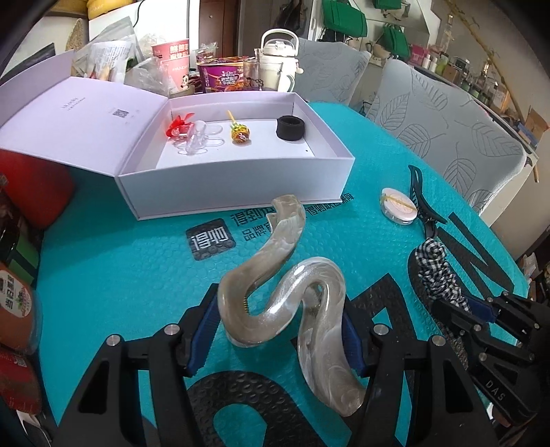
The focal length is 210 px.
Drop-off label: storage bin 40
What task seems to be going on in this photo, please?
A robot seems to be sorting small items from the table into an open box.

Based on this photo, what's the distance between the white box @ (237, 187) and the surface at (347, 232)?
0.114m.

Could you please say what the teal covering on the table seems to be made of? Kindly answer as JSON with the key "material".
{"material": "fabric"}

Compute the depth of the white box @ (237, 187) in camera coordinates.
0.186m.

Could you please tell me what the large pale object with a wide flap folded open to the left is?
An open white box

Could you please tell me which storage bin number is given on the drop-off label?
The label gives storage bin number 40.

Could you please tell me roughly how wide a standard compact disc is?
A standard compact disc is about 12 centimetres wide.

